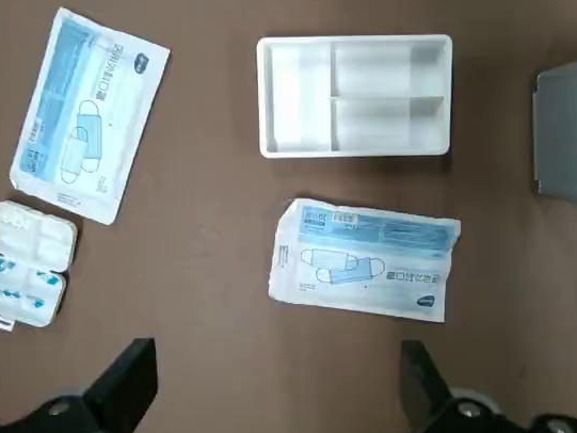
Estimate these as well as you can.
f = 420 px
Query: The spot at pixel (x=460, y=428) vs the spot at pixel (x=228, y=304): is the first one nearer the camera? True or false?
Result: True.
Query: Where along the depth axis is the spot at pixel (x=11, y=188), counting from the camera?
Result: The depth is 22.4 inches.
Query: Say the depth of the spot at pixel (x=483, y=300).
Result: 22.4 inches from the camera.
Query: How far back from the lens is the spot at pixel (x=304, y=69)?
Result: About 20.8 inches from the camera.
